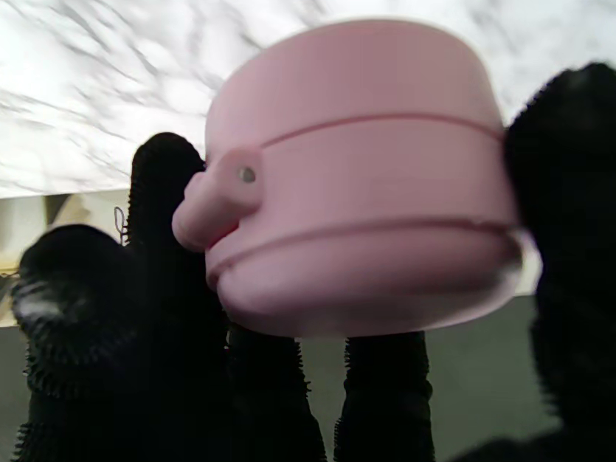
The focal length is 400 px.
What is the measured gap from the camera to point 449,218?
0.234 ft

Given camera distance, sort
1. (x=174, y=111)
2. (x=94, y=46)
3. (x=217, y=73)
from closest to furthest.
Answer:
(x=94, y=46) < (x=217, y=73) < (x=174, y=111)

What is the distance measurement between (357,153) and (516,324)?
2.201 feet

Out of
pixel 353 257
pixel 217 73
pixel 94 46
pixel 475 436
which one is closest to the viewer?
pixel 353 257

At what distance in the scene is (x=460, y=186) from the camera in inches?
2.89

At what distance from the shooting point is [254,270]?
0.077 metres

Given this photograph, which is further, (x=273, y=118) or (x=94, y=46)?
(x=94, y=46)

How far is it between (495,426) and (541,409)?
8.5 cm

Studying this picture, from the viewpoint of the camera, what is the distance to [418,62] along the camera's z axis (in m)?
0.078

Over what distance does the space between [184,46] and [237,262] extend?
144 mm

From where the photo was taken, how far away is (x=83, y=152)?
0.968 ft

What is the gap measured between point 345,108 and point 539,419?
731 millimetres

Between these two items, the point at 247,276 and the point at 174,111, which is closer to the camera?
the point at 247,276

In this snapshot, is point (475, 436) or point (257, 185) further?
point (475, 436)

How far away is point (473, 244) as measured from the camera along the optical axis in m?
0.074

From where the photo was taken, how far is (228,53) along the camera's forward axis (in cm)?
19.5

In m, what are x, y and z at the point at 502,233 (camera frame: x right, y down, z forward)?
(0.035, 0.001, 0.076)

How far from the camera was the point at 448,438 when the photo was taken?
59.3cm

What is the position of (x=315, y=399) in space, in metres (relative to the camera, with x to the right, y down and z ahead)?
(0.008, 0.221, 0.527)

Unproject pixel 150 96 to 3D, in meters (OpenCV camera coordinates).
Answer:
(-0.091, -0.077, 0.225)

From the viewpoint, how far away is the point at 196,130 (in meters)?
0.282

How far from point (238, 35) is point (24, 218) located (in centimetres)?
37.7

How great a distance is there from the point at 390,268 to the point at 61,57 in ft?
0.612
